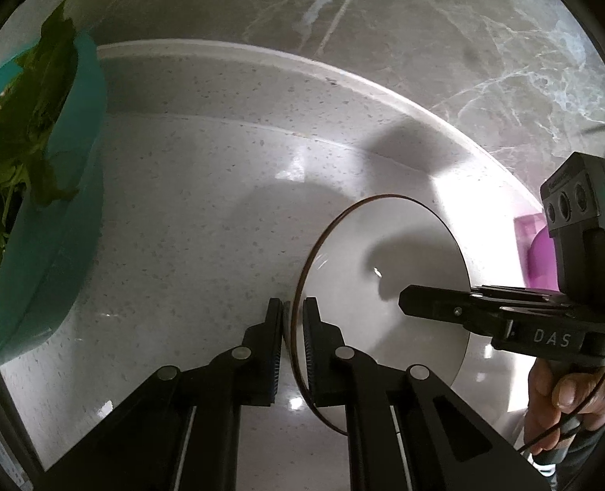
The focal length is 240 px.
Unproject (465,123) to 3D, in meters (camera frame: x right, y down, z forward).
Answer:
(0.140, -0.103, 0.154)

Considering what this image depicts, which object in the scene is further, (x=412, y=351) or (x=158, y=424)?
(x=412, y=351)

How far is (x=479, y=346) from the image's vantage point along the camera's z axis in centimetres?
21.9

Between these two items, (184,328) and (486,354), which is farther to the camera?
(486,354)

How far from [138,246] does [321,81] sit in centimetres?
15.4

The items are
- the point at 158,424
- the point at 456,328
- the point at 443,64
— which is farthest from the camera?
the point at 456,328

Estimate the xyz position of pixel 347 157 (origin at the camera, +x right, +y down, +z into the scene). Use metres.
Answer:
(0.037, -0.072, 0.190)

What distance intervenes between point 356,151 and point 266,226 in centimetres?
10.8

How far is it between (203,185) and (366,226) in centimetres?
10.6

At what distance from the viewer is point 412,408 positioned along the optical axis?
57mm

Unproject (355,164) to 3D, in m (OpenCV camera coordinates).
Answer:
(0.044, -0.067, 0.192)

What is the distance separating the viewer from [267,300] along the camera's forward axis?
142 millimetres

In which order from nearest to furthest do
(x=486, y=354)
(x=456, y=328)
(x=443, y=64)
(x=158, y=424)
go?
(x=158, y=424), (x=443, y=64), (x=456, y=328), (x=486, y=354)

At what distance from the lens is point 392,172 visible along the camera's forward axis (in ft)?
0.685

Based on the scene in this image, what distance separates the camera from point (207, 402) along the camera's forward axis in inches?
2.07

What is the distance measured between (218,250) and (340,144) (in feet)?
0.427

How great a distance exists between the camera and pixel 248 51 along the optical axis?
11.1 cm

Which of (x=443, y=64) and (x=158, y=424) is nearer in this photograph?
(x=158, y=424)

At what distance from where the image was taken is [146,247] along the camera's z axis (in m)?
0.122

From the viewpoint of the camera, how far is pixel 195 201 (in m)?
0.138

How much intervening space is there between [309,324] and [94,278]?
0.128 m

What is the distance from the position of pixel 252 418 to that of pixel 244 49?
227 millimetres

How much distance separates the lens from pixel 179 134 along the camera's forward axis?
14.2 cm
